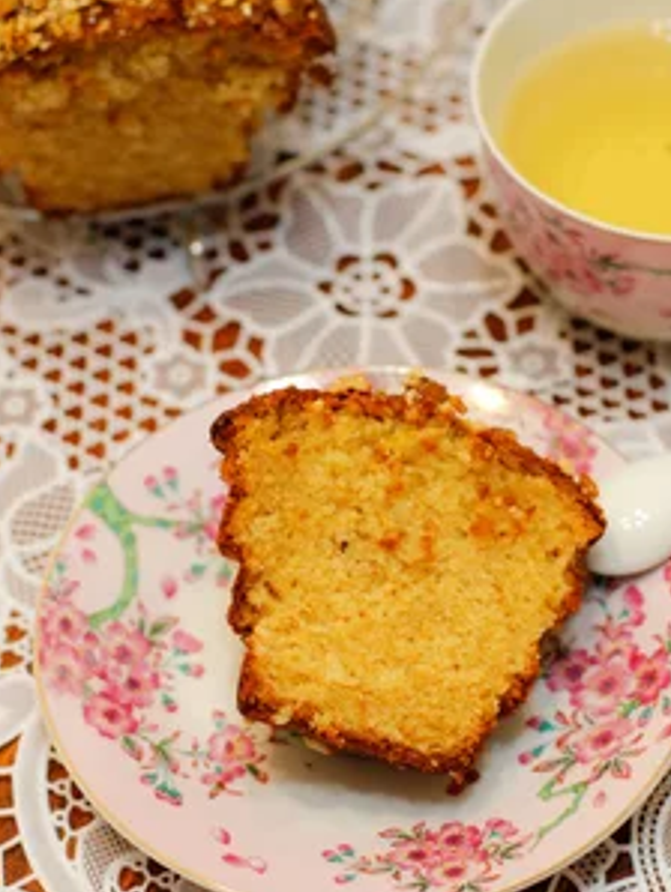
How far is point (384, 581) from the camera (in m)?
0.521
